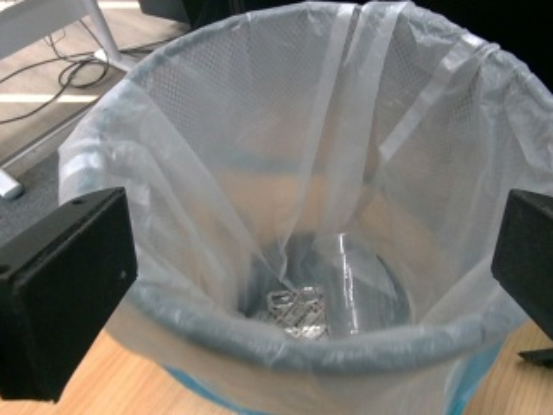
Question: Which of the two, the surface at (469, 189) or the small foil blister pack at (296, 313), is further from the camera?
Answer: The small foil blister pack at (296, 313)

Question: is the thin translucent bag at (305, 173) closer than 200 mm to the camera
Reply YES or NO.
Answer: NO

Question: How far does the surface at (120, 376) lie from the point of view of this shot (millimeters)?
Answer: 378 mm

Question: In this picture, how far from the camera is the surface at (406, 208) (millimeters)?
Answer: 316 mm

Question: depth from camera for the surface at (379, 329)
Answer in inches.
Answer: 14.3 in

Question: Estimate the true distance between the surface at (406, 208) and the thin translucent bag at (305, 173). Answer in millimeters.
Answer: 93 mm

